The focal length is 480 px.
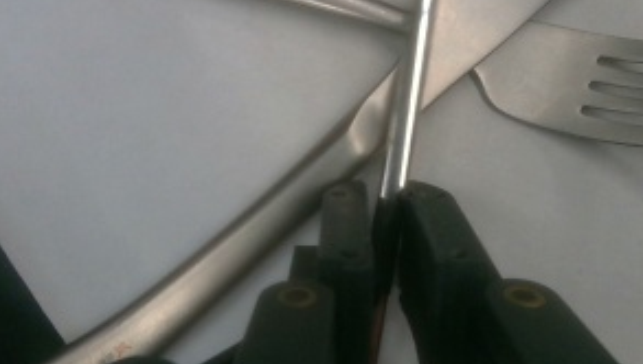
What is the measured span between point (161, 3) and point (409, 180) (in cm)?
7.1

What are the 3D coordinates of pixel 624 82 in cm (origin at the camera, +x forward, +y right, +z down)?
(10.4, 6.8, -2.2)

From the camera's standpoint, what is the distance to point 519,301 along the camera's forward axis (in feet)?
0.207

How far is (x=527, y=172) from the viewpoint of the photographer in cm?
10.8

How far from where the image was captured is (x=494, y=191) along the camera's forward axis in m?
0.109

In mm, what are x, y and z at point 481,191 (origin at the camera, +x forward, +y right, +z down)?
(109, 37, 2)

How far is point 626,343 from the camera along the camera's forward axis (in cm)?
10.7

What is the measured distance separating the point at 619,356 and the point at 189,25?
0.126 m

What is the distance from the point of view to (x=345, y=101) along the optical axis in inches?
4.35

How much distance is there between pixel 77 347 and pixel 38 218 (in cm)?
3.2

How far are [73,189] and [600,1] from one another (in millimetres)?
130

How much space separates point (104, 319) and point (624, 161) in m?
0.127

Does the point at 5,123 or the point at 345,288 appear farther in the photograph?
the point at 5,123

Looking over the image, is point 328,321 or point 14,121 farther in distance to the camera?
point 14,121

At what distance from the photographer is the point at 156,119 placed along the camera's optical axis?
113mm

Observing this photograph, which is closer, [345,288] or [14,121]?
[345,288]

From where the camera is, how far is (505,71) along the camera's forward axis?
0.351 feet

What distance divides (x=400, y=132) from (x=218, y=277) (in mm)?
53

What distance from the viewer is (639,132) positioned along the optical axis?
0.100 m

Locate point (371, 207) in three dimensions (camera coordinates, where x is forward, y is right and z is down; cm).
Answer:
(9.4, 1.0, 0.5)

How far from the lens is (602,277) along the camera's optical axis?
107 millimetres
